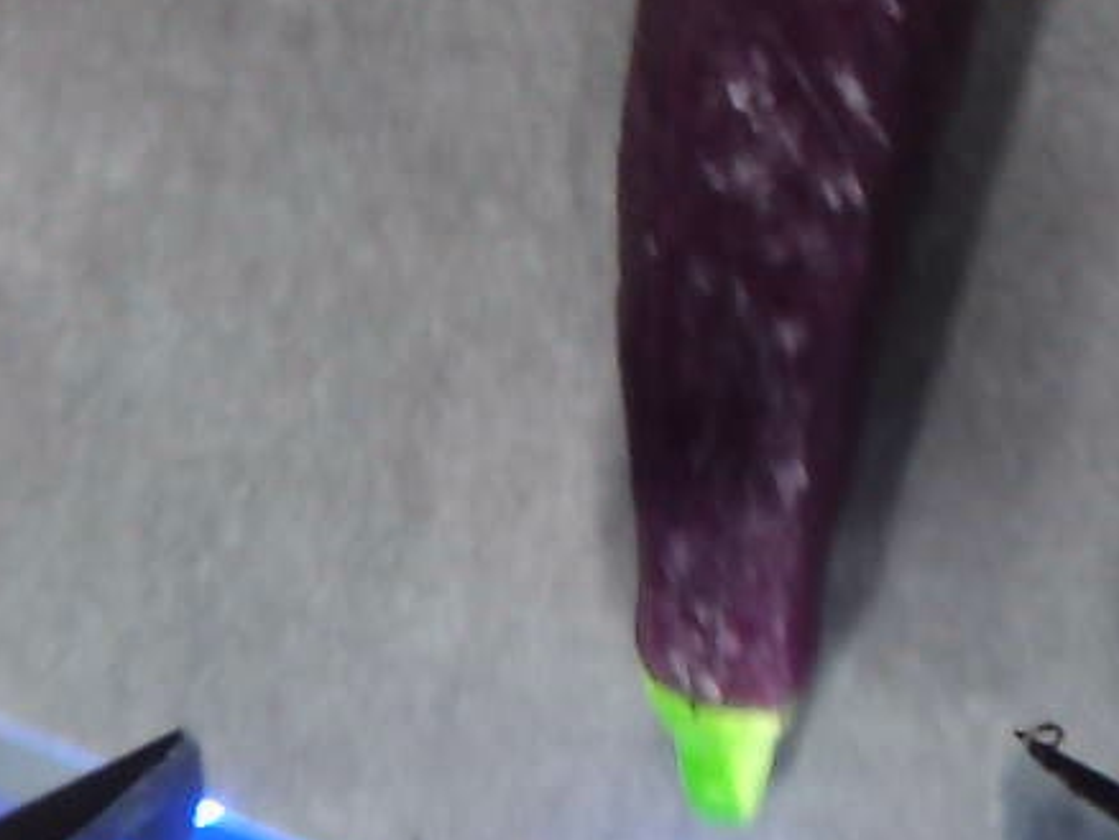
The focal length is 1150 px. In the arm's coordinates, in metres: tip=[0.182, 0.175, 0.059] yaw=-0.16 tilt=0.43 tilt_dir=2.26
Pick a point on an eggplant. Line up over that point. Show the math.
Eggplant: pixel (760, 312)
Spot straight below the gripper: (682, 703)
Offset right in the image ≈ 0.011 m
Offset up in the image ≈ 0.053 m
Image right, in the arm's axes = (cos(yaw), sin(yaw)) = (cos(-0.16), sin(-0.16)) = (0.987, -0.159)
Image up, in the arm's axes = (-sin(yaw), cos(yaw)) = (0.159, 0.987)
Move = offset right · image right + offset up · image up = 0.011 · (0.987, -0.159) + 0.053 · (0.159, 0.987) = (0.019, 0.051) m
Goal = tip + move = (0.182, 0.175) + (0.019, 0.051) = (0.201, 0.226) m
Distance to move = √(0.019² + 0.051²) = 0.054 m
Lined up before moving (within 0.02 m)? 0.054 ≥ 0.02, so no
